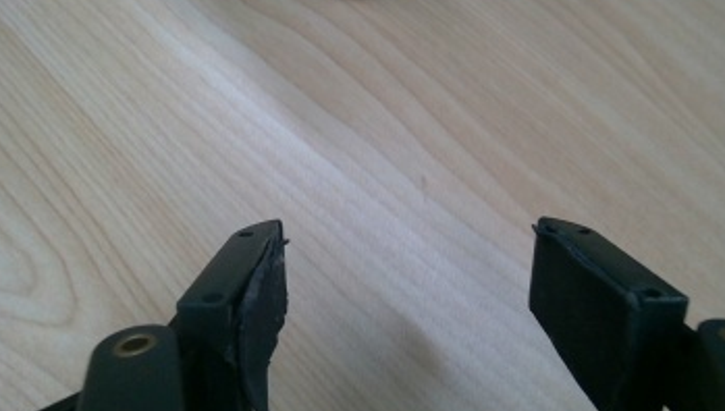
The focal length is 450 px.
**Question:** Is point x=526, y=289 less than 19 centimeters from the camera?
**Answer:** yep

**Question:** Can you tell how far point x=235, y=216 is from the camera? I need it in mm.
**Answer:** about 137 millimeters

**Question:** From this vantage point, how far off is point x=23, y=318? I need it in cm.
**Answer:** about 11.5 centimeters

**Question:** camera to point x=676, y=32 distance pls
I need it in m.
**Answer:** about 0.218 meters

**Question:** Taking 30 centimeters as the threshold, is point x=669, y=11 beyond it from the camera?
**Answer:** nope

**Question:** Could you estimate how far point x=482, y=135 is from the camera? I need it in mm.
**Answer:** about 167 millimeters

